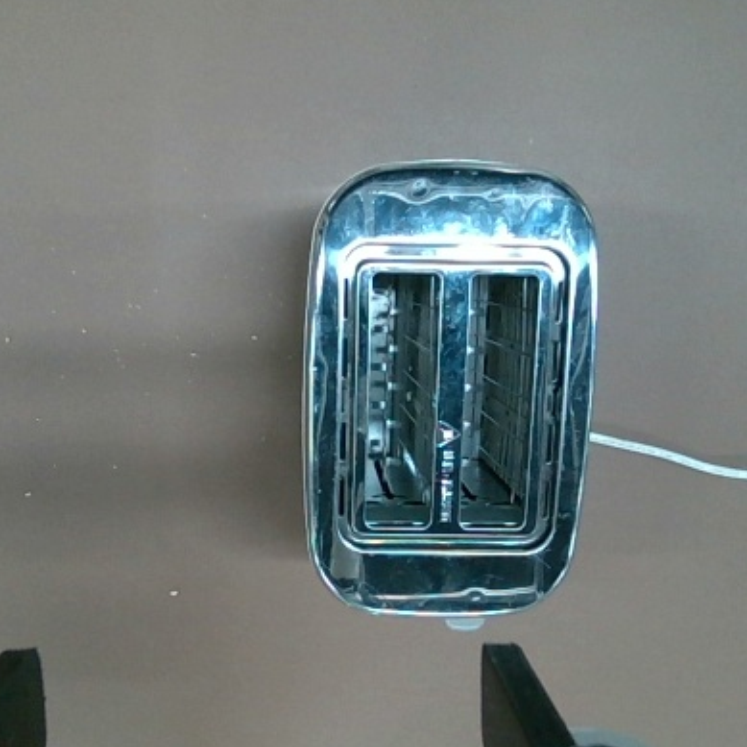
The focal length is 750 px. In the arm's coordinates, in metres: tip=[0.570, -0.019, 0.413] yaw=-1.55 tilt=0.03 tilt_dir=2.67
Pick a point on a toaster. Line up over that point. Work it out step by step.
Toaster: at (452, 434)
Going straight down, the gripper lands at: (300, 387)
Gap right in the picture ≈ 0.086 m
Gap up in the picture ≈ -0.002 m
Picture right, in the arm's axes = (cos(yaw), sin(yaw)) = (cos(-1.55), sin(-1.55)) = (0.021, -1.000)
Picture up, in the arm's axes = (-sin(yaw), cos(yaw)) = (1.000, 0.021)
Move = gap right × picture right + gap up × picture up = 0.086 × (0.021, -1.000) + (-0.002) × (1.000, 0.021) = (0.000, -0.086) m
New position = tip + move = (0.570, -0.019) + (0.000, -0.086) = (0.570, -0.105) m
Distance to move = √(0.000² + (-0.086)²) = 0.086 m
Lined up before the move (within 0.02 m)? 0.086 ≥ 0.02, so no
